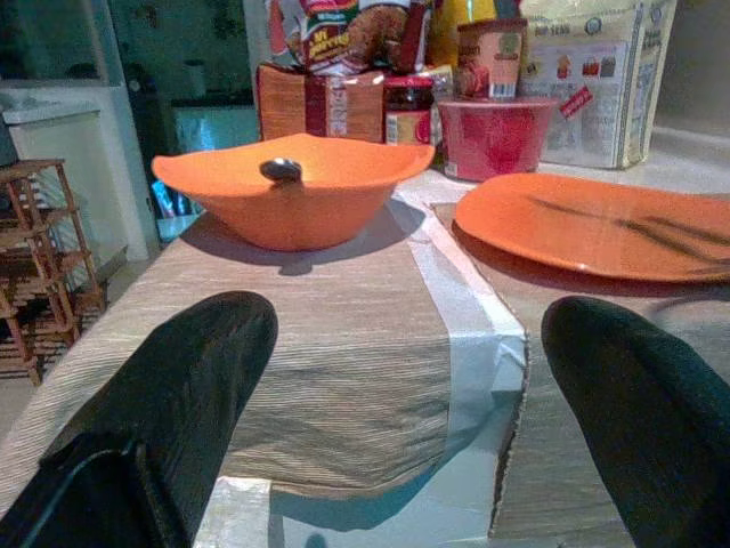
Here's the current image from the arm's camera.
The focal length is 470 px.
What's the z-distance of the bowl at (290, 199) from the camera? 10.1 inches
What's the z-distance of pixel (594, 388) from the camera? 3.2 inches
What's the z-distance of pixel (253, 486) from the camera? 9.8 inches
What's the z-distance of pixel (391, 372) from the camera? 8.6 inches
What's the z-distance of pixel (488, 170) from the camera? 19.0 inches
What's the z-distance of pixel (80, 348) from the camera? 8.5 inches
